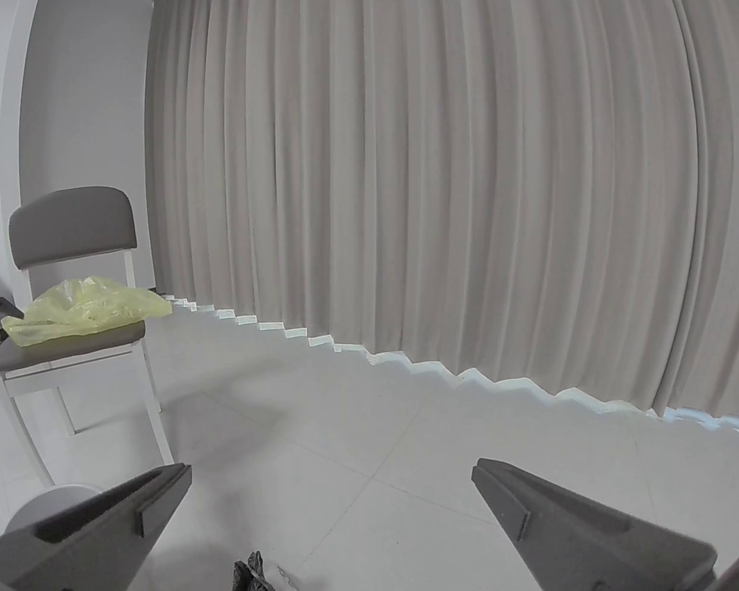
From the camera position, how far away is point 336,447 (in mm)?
866

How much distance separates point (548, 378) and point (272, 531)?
1119 mm

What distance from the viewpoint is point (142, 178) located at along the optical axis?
2.18m

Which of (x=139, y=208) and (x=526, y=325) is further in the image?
(x=139, y=208)

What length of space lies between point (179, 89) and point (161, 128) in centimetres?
38.4

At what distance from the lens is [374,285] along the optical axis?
1.40 metres

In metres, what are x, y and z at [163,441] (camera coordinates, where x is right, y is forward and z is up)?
(-0.515, 0.630, -0.370)

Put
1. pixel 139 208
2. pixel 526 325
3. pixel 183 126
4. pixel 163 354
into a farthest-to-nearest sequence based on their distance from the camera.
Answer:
pixel 139 208 > pixel 183 126 > pixel 163 354 > pixel 526 325

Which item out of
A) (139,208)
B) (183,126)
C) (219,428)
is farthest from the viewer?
(139,208)

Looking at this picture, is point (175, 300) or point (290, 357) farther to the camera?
point (175, 300)

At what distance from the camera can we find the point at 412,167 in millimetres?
1240

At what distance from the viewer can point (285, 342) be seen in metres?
1.62

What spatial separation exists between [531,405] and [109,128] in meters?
3.36

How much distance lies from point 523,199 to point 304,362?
1.14 metres

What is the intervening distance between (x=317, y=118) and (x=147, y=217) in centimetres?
192.2

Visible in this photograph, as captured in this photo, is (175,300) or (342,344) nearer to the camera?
(342,344)

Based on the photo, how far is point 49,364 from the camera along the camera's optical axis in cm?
42.4

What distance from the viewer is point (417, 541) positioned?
56.6 cm

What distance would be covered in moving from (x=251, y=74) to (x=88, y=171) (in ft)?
5.16

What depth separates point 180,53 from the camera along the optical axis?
5.692 ft

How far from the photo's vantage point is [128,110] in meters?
1.95

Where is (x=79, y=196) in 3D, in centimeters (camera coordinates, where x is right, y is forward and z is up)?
(-83.8, 65.5, 30.9)

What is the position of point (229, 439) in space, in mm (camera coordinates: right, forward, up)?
(-432, 850, -453)
